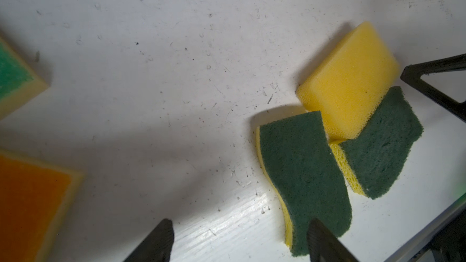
Q1. Once the photo is flipped left to right, which side of the frame holds the yellow sponge at (344, 89), right or left?
A1. Left

Q2. Cropping away the upper part of the picture bit by bit, which of the yellow sponge at (344, 89) or the green-topped sponge at (297, 159) is the last to remain?
A2. The green-topped sponge

